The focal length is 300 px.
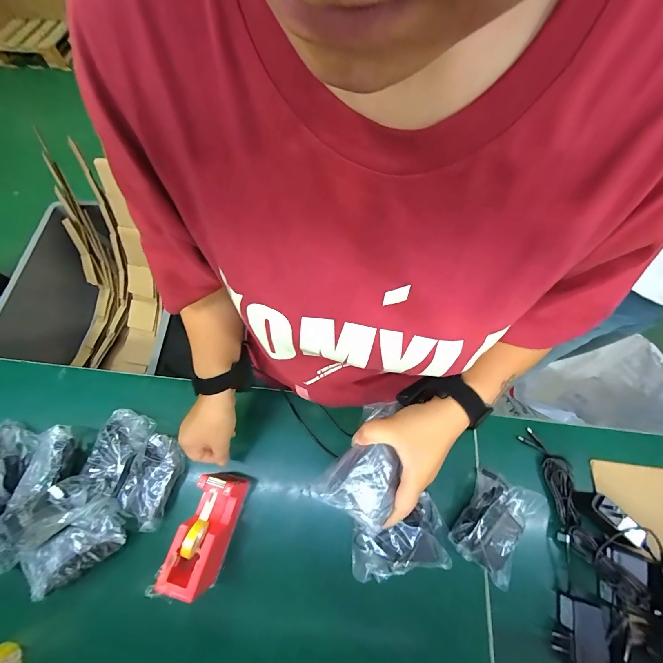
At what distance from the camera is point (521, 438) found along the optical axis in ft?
1.574

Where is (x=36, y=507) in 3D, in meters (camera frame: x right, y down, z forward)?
(-0.381, 0.227, 0.391)

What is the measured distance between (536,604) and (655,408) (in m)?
0.598

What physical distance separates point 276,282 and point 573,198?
7.15 inches

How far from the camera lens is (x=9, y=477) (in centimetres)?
45.5

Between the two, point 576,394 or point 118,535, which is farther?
point 576,394

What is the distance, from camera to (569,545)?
0.408m

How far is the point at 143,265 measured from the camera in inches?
32.21

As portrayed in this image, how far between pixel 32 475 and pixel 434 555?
0.585 m

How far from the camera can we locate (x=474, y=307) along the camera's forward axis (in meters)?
0.208

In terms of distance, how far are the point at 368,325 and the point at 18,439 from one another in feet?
2.001

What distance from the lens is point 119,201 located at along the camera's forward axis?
29.17 inches

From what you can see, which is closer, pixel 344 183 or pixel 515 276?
pixel 344 183

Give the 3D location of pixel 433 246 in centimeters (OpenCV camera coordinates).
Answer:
(6.3, -5.2, 18.6)

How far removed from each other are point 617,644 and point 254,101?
0.644 meters

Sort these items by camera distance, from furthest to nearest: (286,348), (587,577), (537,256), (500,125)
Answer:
(587,577), (286,348), (537,256), (500,125)

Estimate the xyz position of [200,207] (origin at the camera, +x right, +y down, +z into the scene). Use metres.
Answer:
(-0.088, -0.083, 0.202)

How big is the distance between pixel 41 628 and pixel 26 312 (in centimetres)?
67.7

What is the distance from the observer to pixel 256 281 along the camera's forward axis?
0.213 m

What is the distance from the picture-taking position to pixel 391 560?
39.8 cm

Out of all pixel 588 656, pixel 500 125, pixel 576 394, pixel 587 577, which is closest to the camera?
pixel 500 125

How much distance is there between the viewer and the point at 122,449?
452 millimetres

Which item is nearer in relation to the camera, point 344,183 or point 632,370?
point 344,183
